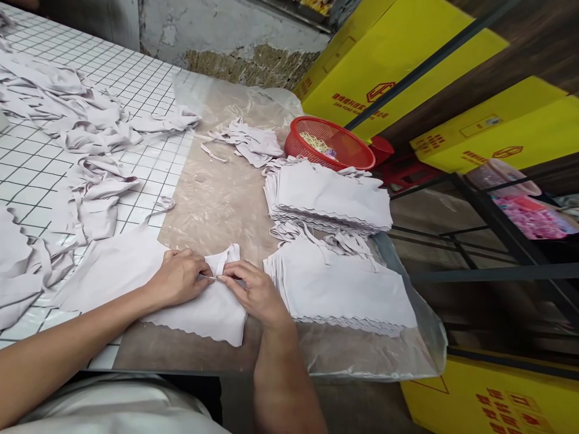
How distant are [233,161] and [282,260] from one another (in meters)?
0.39

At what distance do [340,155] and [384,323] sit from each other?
0.74 meters

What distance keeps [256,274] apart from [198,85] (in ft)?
3.00

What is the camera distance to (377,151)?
2129 mm

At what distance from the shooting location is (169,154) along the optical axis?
1.372 feet

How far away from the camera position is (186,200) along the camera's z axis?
375 millimetres

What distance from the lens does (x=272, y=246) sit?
0.45m

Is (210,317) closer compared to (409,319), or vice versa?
(210,317)

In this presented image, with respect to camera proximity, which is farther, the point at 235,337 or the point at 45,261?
the point at 235,337

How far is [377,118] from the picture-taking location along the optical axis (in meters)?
1.63

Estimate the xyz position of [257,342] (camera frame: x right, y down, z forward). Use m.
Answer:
(-0.051, 0.273, 0.317)

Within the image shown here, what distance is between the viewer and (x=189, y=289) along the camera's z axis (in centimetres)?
23.4

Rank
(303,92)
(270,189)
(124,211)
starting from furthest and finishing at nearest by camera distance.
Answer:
(303,92), (270,189), (124,211)

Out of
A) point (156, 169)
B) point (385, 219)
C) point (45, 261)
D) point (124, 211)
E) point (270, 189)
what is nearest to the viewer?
point (45, 261)

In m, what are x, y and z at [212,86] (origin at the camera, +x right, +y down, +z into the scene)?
(-0.275, -0.651, 0.674)

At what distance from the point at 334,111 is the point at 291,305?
5.432ft

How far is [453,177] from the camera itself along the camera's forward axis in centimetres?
162.5

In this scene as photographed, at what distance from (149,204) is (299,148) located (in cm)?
52.6

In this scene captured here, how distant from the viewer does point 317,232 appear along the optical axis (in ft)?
1.89

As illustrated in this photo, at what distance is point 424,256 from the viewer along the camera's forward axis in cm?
247.4

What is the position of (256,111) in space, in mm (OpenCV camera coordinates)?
(-121, -522, 734)

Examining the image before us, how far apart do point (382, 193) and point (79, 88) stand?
0.84 metres

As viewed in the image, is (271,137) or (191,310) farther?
(271,137)
